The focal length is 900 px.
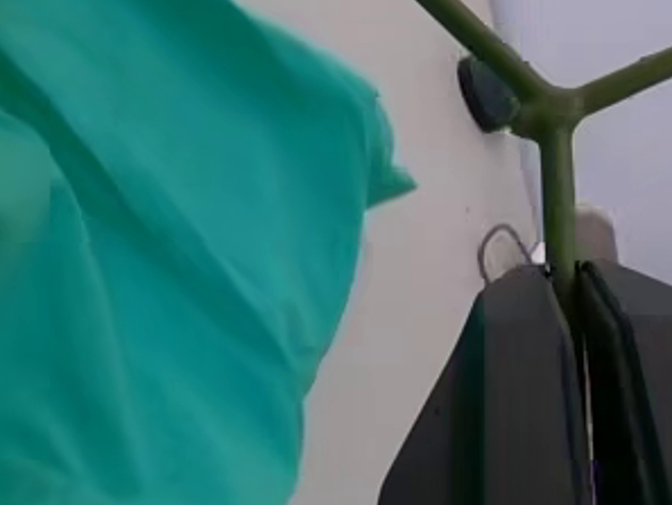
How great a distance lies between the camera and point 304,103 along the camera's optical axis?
376 millimetres

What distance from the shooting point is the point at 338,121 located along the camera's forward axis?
1.269 ft

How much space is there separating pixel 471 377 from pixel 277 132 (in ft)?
0.996

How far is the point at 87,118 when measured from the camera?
28.7cm

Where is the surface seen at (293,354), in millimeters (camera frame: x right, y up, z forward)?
(-15, -37, 337)

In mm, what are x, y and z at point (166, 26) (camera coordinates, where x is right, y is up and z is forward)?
(-61, 83, 335)

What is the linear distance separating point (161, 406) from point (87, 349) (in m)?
0.033

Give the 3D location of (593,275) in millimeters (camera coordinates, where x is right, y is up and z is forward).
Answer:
(27, -2, 91)

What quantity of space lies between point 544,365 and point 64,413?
194 millimetres

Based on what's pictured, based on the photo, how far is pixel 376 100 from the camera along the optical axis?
0.399 meters

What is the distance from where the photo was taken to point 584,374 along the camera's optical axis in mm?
83

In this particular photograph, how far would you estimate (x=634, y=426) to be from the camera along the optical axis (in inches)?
2.70

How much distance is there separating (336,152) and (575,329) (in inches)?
12.07

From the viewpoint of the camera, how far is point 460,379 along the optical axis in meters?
0.076

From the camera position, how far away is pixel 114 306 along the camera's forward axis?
0.912ft

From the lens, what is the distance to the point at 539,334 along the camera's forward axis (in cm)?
7.7

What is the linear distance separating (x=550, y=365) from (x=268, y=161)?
0.972 ft
